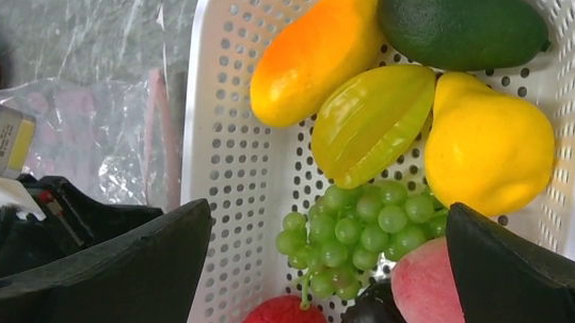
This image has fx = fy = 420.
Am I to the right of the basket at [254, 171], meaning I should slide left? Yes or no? yes
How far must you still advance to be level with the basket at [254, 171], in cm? 12.4 centimeters
